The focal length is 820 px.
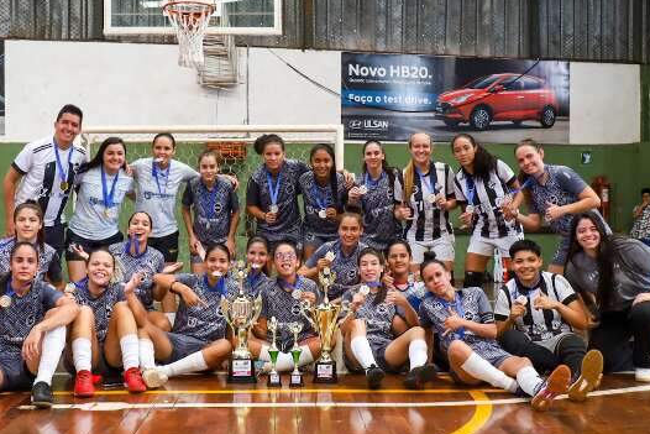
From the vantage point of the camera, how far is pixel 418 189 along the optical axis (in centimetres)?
621

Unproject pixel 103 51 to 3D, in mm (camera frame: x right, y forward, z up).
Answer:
(-3695, 13584, 2758)

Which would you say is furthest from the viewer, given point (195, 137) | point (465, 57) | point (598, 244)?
point (465, 57)

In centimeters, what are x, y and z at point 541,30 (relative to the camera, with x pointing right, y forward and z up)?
(399, 1519, 343)

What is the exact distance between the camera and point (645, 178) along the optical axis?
14.8 meters

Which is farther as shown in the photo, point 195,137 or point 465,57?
point 465,57

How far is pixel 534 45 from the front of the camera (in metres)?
15.1

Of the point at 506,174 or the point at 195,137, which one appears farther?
the point at 195,137

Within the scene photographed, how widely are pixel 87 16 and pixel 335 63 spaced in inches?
167

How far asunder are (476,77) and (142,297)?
1035 cm

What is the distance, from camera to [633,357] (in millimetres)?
5451

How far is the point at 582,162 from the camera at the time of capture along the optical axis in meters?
15.0

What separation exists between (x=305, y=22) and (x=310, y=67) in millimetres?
784

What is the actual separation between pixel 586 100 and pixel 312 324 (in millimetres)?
11073

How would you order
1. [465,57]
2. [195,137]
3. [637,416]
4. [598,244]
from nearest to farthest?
[637,416], [598,244], [195,137], [465,57]

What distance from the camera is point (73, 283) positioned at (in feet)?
17.5

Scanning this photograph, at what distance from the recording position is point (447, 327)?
5016 millimetres

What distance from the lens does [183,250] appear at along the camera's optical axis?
12.8 meters

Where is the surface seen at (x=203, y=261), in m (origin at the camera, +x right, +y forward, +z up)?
(-0.92, 6.16, -0.34)

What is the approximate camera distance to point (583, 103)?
15078 millimetres

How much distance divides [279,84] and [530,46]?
15.5ft

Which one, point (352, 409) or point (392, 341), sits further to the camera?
point (392, 341)

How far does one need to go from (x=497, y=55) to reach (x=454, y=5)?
119 cm
